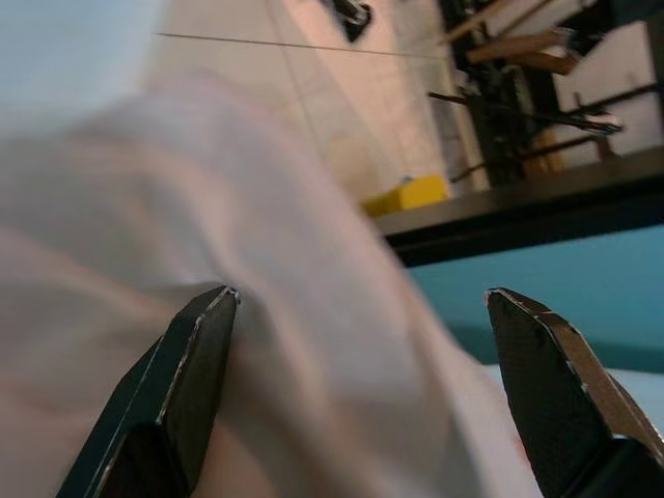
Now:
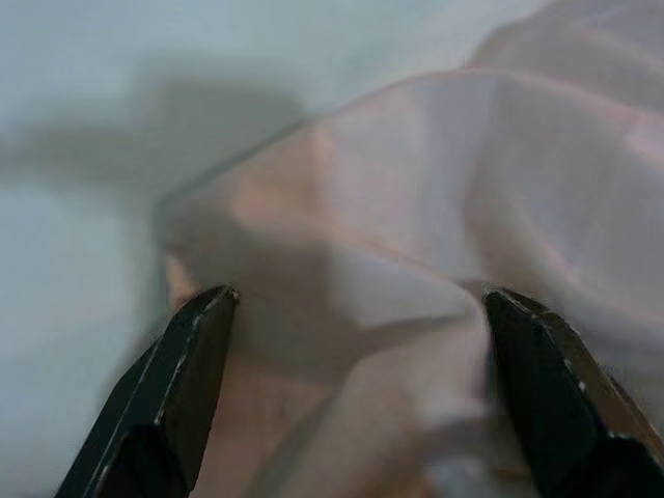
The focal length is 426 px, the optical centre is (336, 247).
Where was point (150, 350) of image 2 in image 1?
on the gripper
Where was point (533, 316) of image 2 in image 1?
on the gripper
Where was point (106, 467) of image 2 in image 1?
on the gripper
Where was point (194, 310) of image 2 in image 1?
on the gripper
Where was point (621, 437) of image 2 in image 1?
on the gripper
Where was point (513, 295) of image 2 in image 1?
on the gripper
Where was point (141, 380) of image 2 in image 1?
on the gripper
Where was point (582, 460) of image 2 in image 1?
on the gripper
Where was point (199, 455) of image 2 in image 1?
on the gripper
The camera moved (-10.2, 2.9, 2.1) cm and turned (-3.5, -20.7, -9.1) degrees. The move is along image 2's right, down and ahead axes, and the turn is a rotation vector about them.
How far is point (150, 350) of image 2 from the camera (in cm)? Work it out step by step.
Match in image 1: it moves with the camera, so can't triangulate
Estimated depth ≈ 7.9 cm
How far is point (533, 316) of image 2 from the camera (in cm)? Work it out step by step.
Match in image 1: it moves with the camera, so can't triangulate
Estimated depth ≈ 8.4 cm
